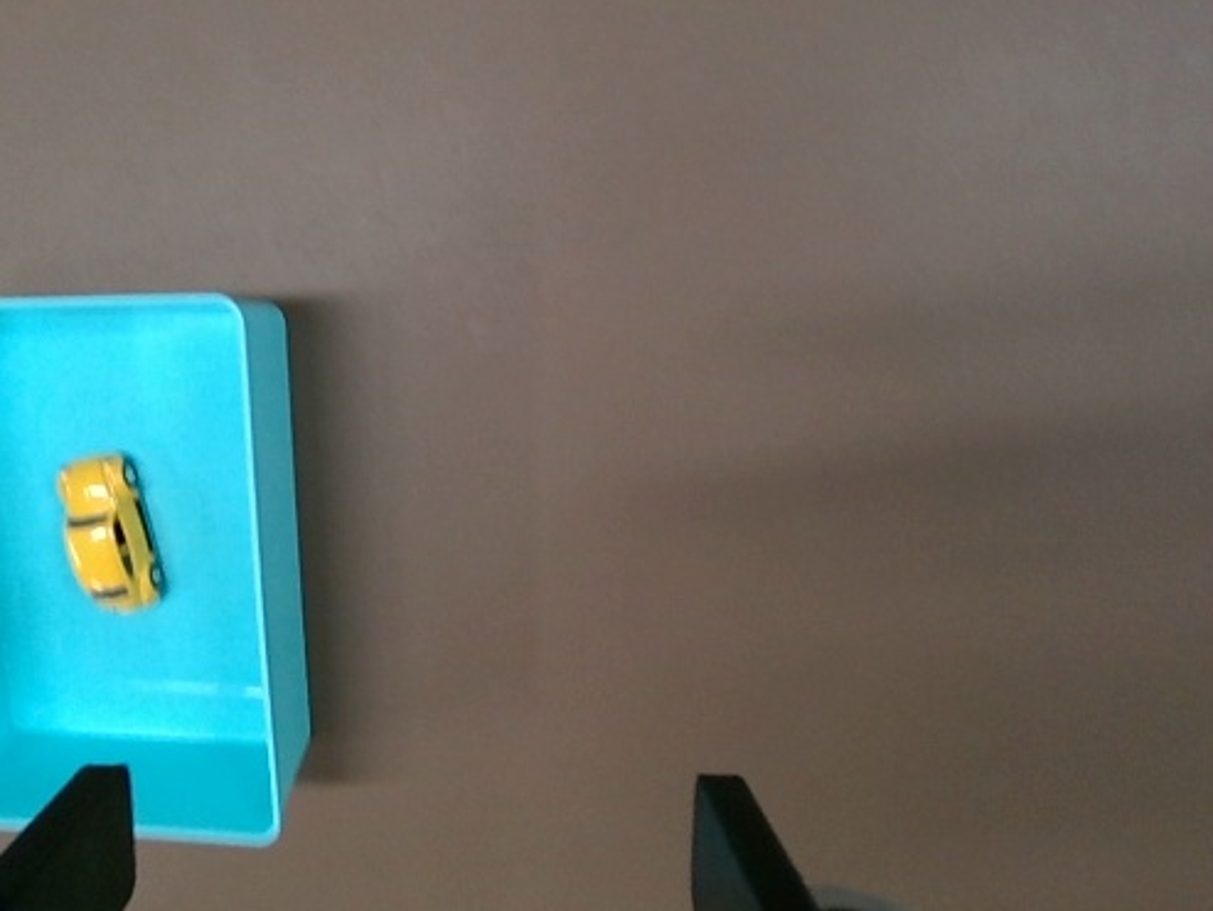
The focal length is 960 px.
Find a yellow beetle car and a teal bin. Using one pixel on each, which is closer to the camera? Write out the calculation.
Yellow beetle car: pixel (114, 562), depth ≈ 60.1 cm
Teal bin: pixel (20, 685), depth ≈ 66.9 cm
Depths: 60.1 < 66.9
Closer: yellow beetle car
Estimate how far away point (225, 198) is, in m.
0.580
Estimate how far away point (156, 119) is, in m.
0.575
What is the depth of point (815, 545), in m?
0.584
